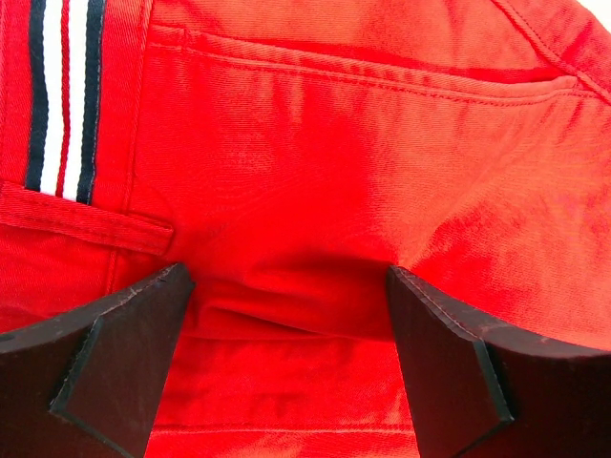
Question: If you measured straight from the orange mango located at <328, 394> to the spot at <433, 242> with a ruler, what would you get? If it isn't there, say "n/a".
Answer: n/a

